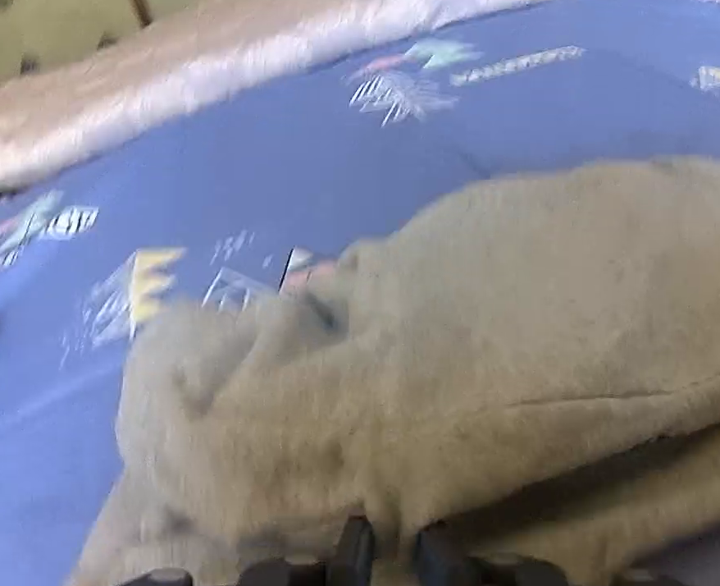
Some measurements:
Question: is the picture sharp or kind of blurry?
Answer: kind of blurry

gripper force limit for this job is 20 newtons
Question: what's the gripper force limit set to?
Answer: 20 newtons

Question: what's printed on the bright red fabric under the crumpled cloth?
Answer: that fabric is blue, not red, and has sketchy colourful shapes on it

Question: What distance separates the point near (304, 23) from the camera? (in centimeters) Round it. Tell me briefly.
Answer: Roughly 95 cm.

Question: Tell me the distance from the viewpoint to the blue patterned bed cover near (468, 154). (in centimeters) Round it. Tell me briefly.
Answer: I'd estimate 51 cm.

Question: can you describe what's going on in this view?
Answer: a crumpled tan or khaki piece of soft cloth is lying on a blue sheet printed with sketchy white, yellow, green and pink shapes. a pale strip runs along the far edge, and dark gripper parts poke in at the bottom.

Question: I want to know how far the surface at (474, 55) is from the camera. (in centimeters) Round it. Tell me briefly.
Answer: Approximately 78 cm.

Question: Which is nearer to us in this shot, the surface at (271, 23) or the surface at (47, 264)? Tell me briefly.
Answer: The surface at (47, 264) is closer to the camera.

